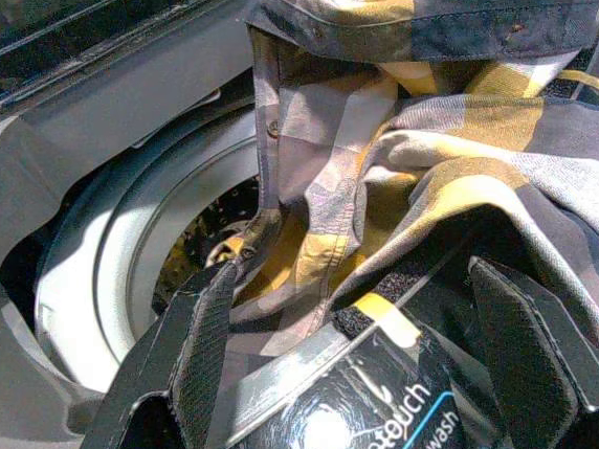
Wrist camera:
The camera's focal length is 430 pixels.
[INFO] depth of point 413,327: 0.127 meters.
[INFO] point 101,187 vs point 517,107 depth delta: 0.193 meters.
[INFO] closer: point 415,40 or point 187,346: Point 187,346.
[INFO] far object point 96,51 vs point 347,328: Point 96,51.
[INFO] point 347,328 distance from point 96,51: 0.269 meters.
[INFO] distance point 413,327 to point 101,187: 0.303 meters.
